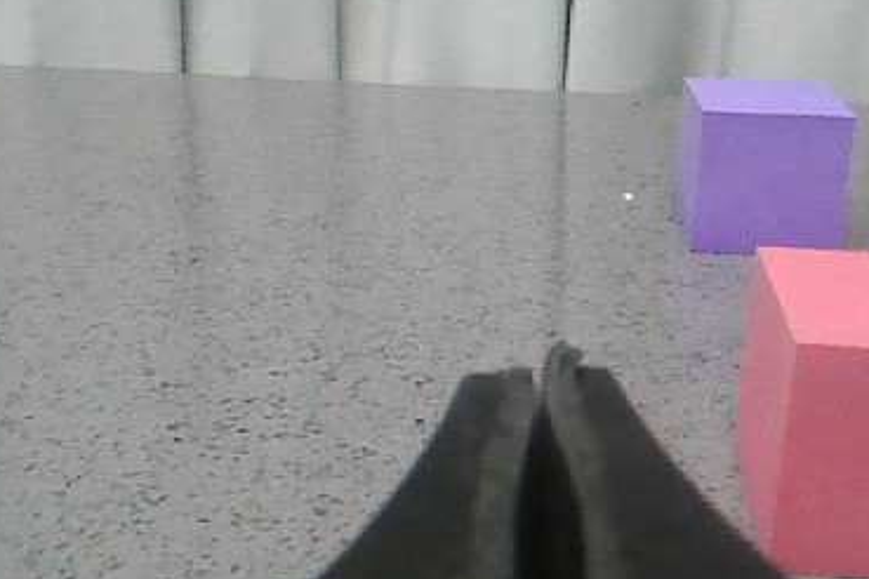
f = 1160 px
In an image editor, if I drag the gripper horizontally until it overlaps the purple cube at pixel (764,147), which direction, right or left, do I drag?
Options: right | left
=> right
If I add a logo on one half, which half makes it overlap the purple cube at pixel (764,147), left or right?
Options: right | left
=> right
